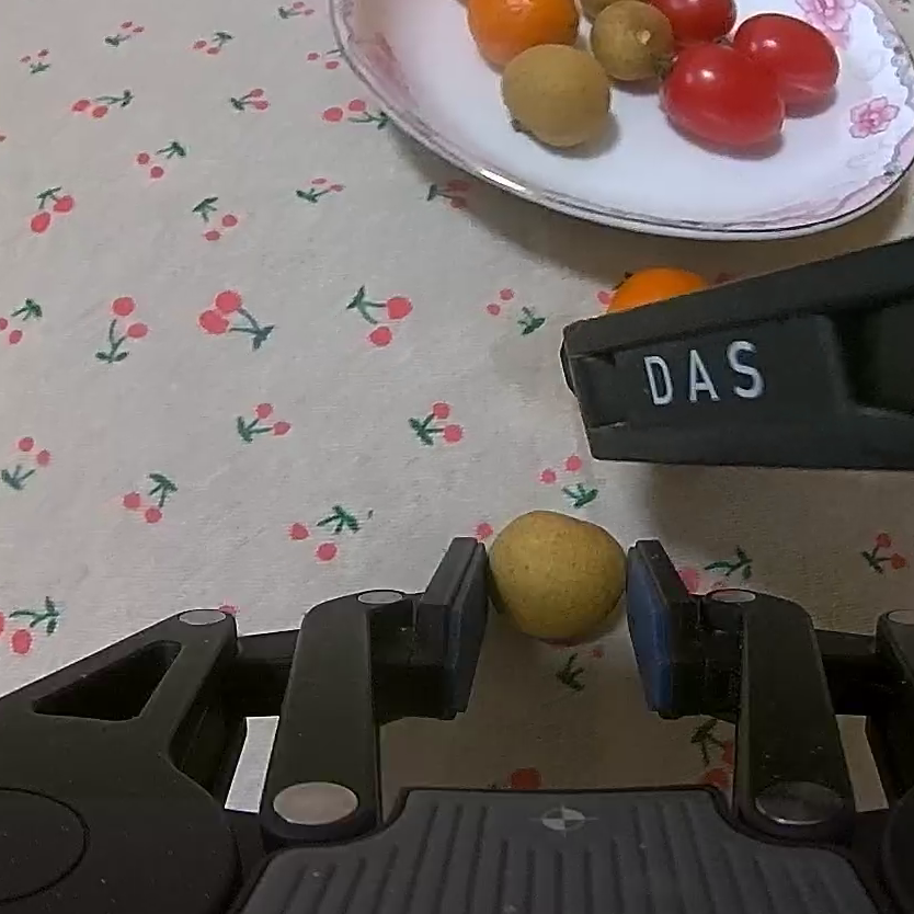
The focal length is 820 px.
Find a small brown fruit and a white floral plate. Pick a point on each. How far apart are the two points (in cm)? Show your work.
Small brown fruit: at (555, 89), depth ≈ 21.2 cm
White floral plate: at (841, 158), depth ≈ 23.5 cm
Gap in the image plane ≈ 8.8 cm
Depth gap = 23.5 − 21.2 = 2.3 cm
Total distance = √(gap in the image plane² + depth gap²) = √(8.8² + 2.3²) = 9.1 cm
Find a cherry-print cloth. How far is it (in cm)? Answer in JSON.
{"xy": [111, 321], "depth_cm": 18.4}
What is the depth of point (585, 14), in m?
0.255
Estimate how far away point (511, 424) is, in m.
0.194
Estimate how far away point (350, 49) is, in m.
0.197
